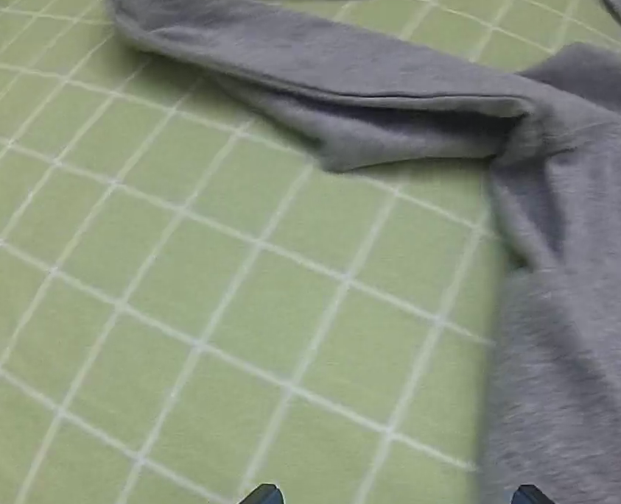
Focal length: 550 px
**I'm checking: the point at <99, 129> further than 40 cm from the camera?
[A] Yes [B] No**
B

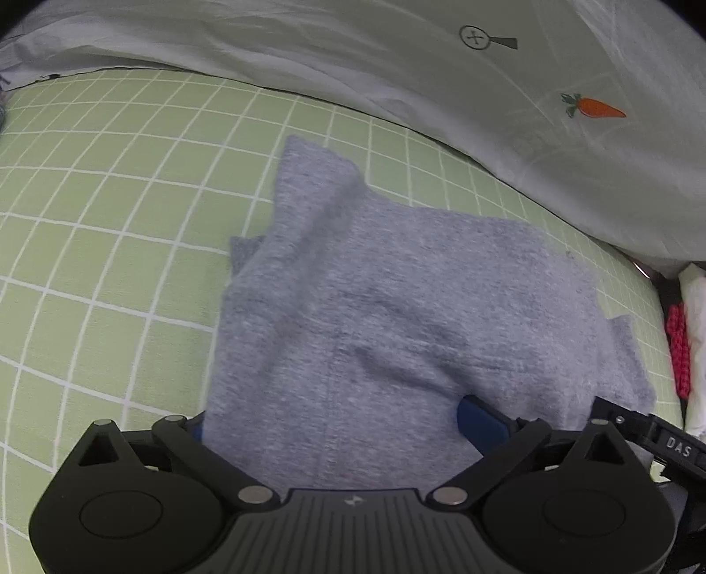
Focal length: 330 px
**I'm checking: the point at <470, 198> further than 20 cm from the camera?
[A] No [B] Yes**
B

